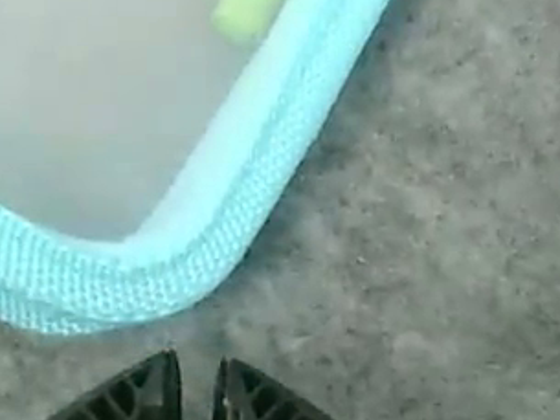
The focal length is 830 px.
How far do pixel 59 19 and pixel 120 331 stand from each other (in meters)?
0.06

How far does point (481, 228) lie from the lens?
0.15m

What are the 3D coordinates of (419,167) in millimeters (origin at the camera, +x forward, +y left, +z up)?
(151, -25, 8)

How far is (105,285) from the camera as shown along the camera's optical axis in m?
0.12

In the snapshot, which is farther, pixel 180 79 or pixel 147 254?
pixel 180 79

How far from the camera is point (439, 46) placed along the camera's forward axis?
0.16m

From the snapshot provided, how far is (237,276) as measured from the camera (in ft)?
0.47

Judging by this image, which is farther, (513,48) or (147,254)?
(513,48)

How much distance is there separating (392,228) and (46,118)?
64mm

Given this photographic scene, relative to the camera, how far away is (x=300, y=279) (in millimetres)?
144

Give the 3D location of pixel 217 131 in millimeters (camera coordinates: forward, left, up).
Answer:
(143, 11, 14)

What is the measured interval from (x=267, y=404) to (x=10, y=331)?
0.05m

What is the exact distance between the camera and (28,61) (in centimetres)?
14.6

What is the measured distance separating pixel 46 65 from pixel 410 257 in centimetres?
7.3

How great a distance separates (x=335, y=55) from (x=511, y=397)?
0.07 meters

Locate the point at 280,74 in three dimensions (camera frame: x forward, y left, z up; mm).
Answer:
(139, 0, 22)

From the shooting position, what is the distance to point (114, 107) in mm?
146

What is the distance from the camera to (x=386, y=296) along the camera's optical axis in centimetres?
14.5

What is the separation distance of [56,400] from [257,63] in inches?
2.65

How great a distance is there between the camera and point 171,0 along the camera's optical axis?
0.499 ft
